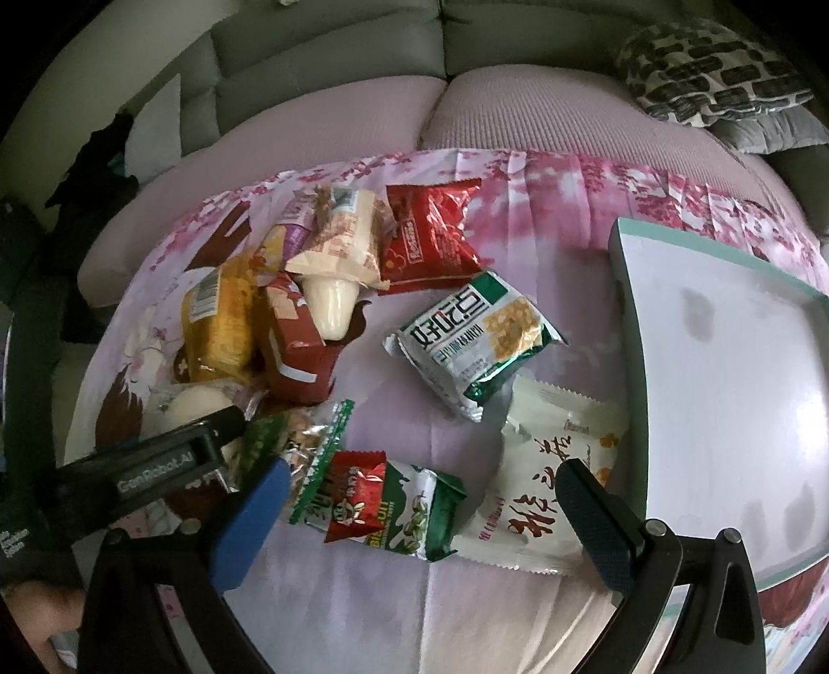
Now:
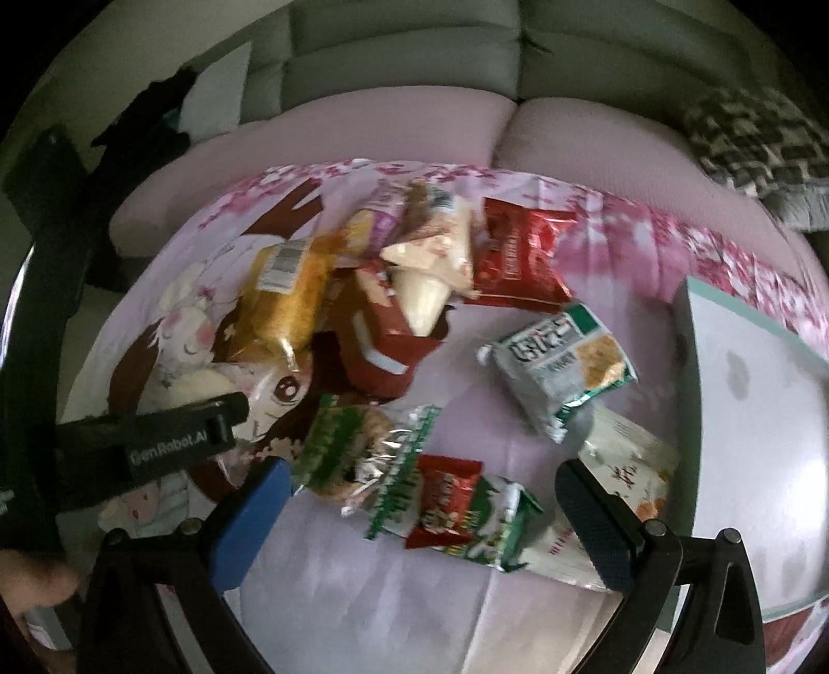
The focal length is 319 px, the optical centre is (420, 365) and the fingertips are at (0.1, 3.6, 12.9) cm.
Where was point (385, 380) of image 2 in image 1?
[303, 388]
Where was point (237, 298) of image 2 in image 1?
[183, 334]
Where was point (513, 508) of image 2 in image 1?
[427, 496]
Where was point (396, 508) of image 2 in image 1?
[320, 506]
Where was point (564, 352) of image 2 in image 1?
[470, 327]
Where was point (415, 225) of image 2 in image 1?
[320, 230]
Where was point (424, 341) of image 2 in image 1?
[325, 347]
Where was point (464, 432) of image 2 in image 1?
[385, 424]
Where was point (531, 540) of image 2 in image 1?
[461, 526]
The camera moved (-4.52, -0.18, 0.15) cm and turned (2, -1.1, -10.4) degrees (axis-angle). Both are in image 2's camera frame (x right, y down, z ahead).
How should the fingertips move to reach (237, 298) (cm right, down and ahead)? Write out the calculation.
Match in image 1: (183, 334)
Lens distortion: too large to triangulate
Depth ≈ 23.4 cm
Right of the camera ≈ -15.6 cm
Down from the camera ≈ -5.7 cm
Offset = (right, down, depth) − fingertips = (-15.6, -5.7, 23.4) − (0.1, 3.6, 12.9) = (-15.7, -9.3, 10.5) cm
Between the fingers? no
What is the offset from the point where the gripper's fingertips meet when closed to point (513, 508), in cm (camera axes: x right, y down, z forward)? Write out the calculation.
Match in image 1: (427, 496)
Lens distortion: too large to triangulate
Depth ≈ 12.3 cm
Right of the camera ≈ 4.0 cm
Down from the camera ≈ 6.1 cm
Offset = (right, down, depth) − fingertips = (4.0, 6.1, 12.3) − (0.1, 3.6, 12.9) = (3.9, 2.5, -0.6) cm
Between the fingers? no
